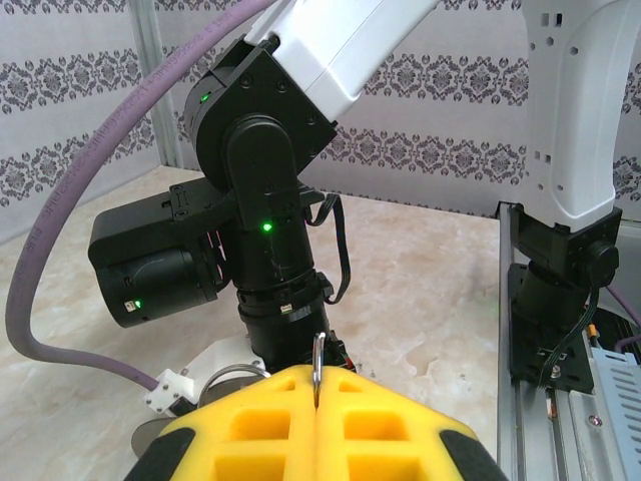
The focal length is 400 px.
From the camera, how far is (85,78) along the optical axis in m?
0.721

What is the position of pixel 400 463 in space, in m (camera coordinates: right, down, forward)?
(0.013, 0.034, 0.060)

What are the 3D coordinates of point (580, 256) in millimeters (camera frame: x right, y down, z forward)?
(243, 11, 355)

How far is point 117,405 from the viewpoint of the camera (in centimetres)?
35.4

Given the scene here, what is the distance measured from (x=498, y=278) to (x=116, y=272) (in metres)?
0.462

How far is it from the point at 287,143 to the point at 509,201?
62.4cm

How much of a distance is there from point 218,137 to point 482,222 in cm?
55.5

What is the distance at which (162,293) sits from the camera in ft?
0.721

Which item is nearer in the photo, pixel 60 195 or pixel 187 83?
pixel 60 195

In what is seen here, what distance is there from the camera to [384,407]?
7.3cm

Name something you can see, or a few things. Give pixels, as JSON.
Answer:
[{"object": "keyring", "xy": [317, 363]}]

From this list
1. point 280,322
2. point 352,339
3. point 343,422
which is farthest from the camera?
point 352,339

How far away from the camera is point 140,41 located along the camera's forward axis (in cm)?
80.9

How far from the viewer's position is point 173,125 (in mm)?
904

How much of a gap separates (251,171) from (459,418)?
11.24 inches

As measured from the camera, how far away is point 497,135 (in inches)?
25.81

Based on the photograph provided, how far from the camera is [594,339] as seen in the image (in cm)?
42.4

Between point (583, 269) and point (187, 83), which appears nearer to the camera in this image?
point (583, 269)
